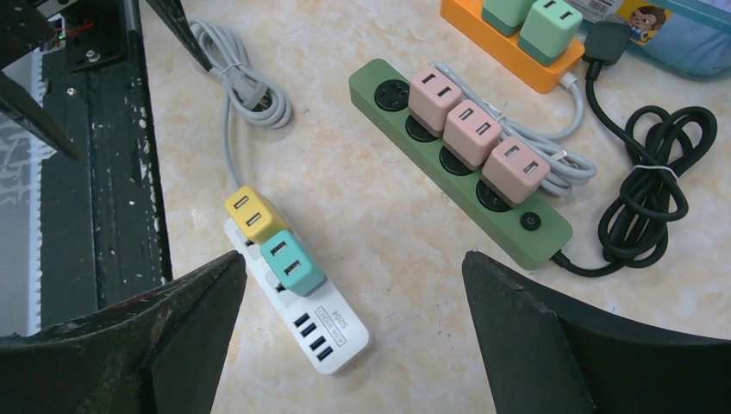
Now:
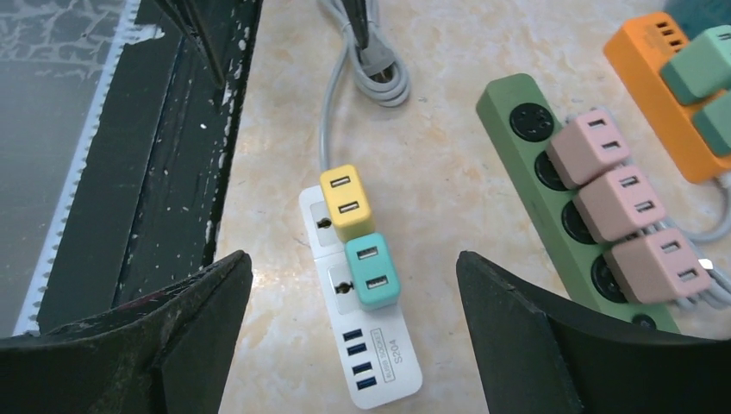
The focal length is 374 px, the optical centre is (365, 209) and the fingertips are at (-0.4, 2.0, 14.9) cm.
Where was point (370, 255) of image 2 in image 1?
[281, 249]
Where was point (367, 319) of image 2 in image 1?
[309, 303]
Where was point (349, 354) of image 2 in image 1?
[304, 336]
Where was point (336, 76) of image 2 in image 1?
[226, 119]
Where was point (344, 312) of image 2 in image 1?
[289, 305]
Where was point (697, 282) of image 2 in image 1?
[539, 170]
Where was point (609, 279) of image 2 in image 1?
[492, 195]
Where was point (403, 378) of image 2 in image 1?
[353, 337]
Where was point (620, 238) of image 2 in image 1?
[483, 160]
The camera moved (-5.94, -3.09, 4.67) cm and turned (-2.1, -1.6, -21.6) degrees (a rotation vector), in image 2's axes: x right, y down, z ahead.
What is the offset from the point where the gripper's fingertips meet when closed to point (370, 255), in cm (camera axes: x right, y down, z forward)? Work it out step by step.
Same point in image 1: (281, 249)
Lens distortion: small
Corrected for the turn = (281, 249) rotated by (2.1, 1.6, 21.6) degrees = (286, 204)
Shift in x = 286 - 370 = -84 px
Pixels from centre = 286 - 365 = -79 px
Depth = (focal length * move right - pixels from centre * move ahead) / shift = (374 * (-5.94) - (-79) * 4.67) / (-84) = (-2221.56 - (-368.93)) / (-84) = -1852.63 / (-84) = 22.1 cm
Right of the camera = (x - centre x) * depth / focal length = (370 - 365) * 22.1 / 374 = 0.3 cm
Down from the camera = (y - centre y) * depth / focal length = (255 - 209) * 22.1 / 374 = 2.7 cm
Offset = (right, down, depth) - fingertips = (0.3, 2.7, 22.1) - (-0.4, 2.0, 14.9) = (0.7, 0.7, 7.2) cm
Between the fingers? no
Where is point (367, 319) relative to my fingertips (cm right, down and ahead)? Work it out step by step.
Same point in image 1: (309, 303)
Lens distortion: small
Corrected for the turn = (309, 303) rotated by (2.1, 1.6, 21.6) degrees = (292, 264)
Shift in x = 292 - 367 = -75 px
Pixels from centre = 292 - 365 = -73 px
Depth = (focal length * move right - pixels from centre * move ahead) / shift = (374 * (-5.94) - (-73) * 4.67) / (-75) = (-2221.56 - (-340.91)) / (-75) = -1880.65 / (-75) = 25.1 cm
Right of the camera = (x - centre x) * depth / focal length = (367 - 365) * 25.1 / 374 = 0.1 cm
Down from the camera = (y - centre y) * depth / focal length = (319 - 209) * 25.1 / 374 = 7.4 cm
Offset = (right, down, depth) - fingertips = (0.1, 7.4, 25.1) - (-0.4, 2.0, 14.9) = (0.5, 5.4, 10.2) cm
Between the fingers? no
